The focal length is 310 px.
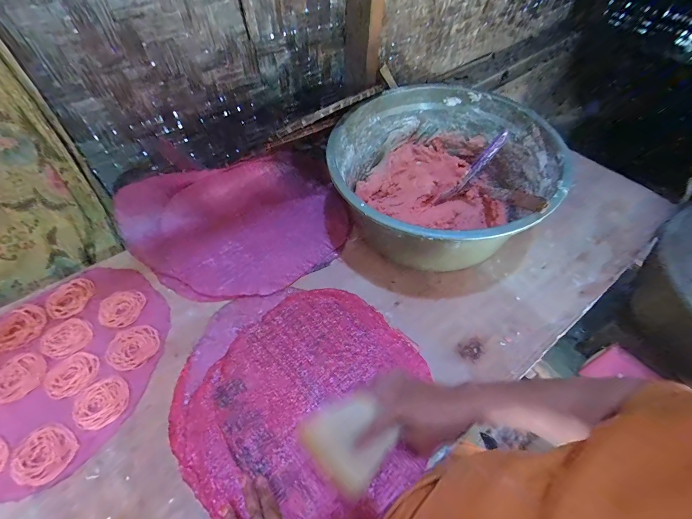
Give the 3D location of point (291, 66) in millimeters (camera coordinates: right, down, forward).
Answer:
(-142, -503, 817)

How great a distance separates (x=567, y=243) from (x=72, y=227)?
3.342 ft

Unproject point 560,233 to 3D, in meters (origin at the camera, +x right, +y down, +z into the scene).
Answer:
(0.452, -0.056, 0.659)

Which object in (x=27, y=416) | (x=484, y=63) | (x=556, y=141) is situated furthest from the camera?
(x=484, y=63)

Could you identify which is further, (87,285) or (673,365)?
(673,365)

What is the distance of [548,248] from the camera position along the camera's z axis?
0.638 meters

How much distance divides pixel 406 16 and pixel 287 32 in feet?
1.300

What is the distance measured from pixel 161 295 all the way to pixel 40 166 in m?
0.307

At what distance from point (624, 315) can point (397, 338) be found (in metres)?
0.578

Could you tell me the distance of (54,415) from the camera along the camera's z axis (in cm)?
46.5

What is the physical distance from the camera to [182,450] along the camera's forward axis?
441 mm

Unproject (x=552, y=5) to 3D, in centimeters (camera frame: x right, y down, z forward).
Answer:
(101.8, -125.4, 154.6)

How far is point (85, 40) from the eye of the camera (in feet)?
1.809

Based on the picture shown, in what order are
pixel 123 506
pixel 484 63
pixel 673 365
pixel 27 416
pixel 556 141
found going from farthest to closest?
pixel 484 63
pixel 673 365
pixel 556 141
pixel 27 416
pixel 123 506

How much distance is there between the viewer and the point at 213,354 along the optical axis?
1.702 ft

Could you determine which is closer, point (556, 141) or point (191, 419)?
point (191, 419)

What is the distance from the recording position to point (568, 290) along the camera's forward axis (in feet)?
1.926

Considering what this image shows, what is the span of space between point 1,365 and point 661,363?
1.288 m

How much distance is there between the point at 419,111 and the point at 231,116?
0.476 metres

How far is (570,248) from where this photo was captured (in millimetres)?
643

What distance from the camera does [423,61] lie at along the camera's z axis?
109.5 centimetres

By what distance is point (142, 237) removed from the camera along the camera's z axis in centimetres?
65.2
